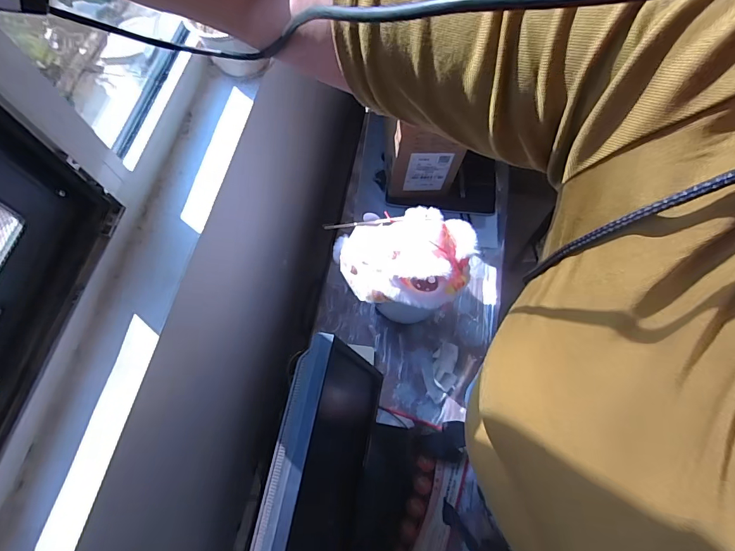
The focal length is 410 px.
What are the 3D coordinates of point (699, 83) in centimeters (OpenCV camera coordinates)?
(12.4, -7.2, 15.2)

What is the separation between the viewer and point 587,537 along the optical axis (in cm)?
29.6

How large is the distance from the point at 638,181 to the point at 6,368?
2.268 feet

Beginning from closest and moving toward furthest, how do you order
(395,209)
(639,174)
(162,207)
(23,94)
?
1. (639,174)
2. (23,94)
3. (162,207)
4. (395,209)

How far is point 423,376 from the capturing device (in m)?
0.95

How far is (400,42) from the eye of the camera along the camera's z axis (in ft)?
0.68

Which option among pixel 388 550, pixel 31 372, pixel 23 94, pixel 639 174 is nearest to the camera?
pixel 639 174

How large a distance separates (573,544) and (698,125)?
11.41 inches

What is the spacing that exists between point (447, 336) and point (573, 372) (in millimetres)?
781

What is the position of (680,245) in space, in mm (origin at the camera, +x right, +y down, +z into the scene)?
(130, -12, 169)

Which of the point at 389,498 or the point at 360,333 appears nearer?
the point at 389,498

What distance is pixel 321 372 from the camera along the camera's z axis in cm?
53.0

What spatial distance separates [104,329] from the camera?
565mm

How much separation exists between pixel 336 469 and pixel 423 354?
1.039 feet

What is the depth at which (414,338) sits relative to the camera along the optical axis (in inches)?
38.58

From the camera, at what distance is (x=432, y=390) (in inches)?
36.53

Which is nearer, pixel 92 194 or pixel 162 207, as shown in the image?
pixel 92 194

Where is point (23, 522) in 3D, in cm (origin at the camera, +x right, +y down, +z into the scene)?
(-40.7, 29.3, 48.1)

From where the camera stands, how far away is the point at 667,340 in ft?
0.60

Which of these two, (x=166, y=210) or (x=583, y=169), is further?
(x=166, y=210)

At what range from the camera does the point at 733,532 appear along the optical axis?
167mm

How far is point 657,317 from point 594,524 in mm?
203

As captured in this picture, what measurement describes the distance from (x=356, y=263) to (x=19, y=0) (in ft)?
1.86
